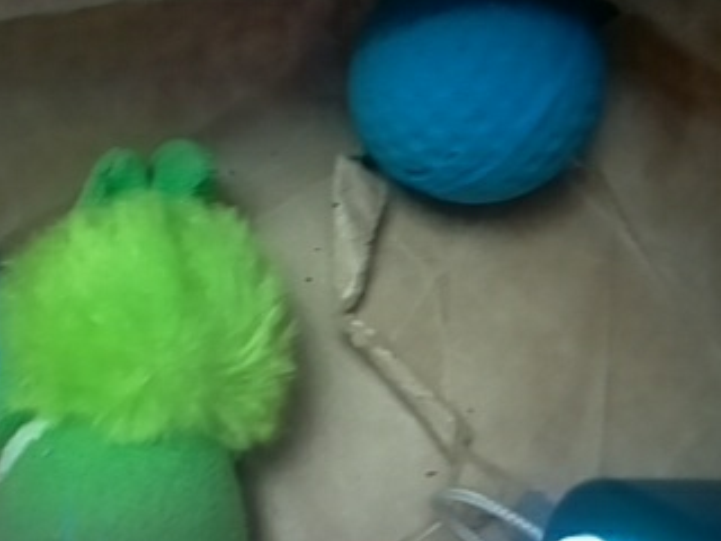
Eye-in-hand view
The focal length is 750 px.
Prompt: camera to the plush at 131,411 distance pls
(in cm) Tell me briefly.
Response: About 9.1 cm from the camera.

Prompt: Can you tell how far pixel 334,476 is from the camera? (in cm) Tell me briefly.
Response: Around 11.9 cm.

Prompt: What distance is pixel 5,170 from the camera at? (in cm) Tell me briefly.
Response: Its depth is about 12.3 cm.

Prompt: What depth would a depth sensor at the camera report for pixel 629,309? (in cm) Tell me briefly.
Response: 13.5 cm from the camera.

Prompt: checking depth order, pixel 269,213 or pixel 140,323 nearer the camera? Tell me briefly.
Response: Closer: pixel 140,323

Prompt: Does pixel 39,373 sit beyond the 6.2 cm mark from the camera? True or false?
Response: True

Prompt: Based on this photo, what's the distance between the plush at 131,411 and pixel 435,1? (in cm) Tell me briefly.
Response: 7.3 cm or so.

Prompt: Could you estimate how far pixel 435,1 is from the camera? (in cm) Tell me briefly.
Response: I'd estimate 11.2 cm.

